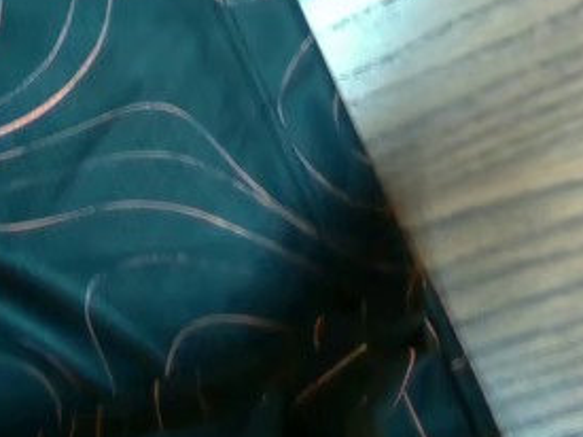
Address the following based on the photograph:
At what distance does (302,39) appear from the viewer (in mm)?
172

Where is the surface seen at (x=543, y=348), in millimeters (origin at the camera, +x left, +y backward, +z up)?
(-66, -180, -34)

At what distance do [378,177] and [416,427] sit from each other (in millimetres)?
67

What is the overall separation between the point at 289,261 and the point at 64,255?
6.1 cm

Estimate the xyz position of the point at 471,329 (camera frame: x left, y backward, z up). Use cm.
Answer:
(-4.8, -18.1, -2.9)

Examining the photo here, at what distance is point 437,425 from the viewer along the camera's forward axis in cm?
18.4

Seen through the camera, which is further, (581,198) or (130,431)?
(130,431)

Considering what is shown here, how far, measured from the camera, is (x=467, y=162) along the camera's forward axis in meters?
0.174

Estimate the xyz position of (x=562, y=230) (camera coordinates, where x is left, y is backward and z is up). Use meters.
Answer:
(-0.070, -0.174, -0.003)

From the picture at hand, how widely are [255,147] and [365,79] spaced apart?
0.109 feet

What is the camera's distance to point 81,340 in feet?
0.632

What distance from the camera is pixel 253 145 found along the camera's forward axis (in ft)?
0.585

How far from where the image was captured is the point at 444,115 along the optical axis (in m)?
0.172

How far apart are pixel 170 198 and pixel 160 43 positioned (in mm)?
40

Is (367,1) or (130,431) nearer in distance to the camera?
(367,1)

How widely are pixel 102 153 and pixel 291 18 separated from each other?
0.200 ft

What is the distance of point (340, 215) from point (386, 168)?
0.017m

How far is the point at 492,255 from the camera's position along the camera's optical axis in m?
0.177

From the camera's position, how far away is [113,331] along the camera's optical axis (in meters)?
0.191

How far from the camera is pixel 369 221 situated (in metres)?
0.179
